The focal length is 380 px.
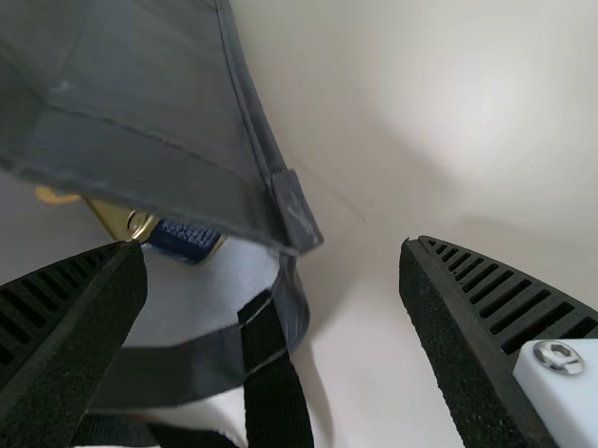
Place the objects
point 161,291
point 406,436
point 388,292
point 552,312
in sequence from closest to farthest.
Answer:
point 552,312 < point 406,436 < point 388,292 < point 161,291

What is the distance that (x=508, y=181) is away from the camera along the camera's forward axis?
145 mm

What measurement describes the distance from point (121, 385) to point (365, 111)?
172 mm

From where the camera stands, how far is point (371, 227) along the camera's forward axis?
0.554ft

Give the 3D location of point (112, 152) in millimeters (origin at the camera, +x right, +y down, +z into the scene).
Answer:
(-42, -16, 84)

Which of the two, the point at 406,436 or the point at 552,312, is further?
the point at 406,436

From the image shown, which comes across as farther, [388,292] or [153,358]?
[153,358]

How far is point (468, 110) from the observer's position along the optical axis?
164 millimetres

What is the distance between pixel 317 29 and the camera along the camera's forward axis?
23.5 cm

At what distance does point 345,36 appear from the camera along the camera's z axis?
0.220m

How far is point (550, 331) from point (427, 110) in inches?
5.05

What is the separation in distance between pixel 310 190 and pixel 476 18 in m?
0.115

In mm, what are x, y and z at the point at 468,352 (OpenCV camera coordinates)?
(32, 24, 70)

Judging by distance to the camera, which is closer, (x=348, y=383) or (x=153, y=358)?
(x=348, y=383)

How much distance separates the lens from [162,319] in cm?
20.7

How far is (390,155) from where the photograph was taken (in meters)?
0.177

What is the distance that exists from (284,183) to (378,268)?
0.068 meters

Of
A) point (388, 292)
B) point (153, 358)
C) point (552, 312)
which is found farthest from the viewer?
point (153, 358)

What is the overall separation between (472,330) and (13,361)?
0.085 m

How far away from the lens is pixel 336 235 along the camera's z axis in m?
0.177

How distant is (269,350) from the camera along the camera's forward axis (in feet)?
0.539

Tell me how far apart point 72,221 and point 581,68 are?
296 mm

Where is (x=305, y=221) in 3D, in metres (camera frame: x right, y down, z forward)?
(0.002, -0.001, 0.104)
